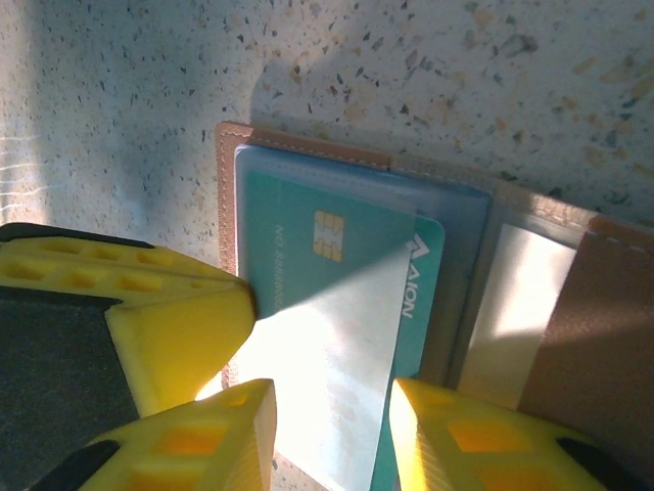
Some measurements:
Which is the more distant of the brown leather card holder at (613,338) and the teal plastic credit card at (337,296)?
teal plastic credit card
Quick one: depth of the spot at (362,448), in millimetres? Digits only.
105
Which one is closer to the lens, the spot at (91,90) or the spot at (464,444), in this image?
spot at (464,444)
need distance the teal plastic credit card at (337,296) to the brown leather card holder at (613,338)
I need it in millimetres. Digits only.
54
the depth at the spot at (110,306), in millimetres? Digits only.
81
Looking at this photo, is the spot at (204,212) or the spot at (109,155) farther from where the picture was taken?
spot at (109,155)
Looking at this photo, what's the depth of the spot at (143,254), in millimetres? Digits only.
116
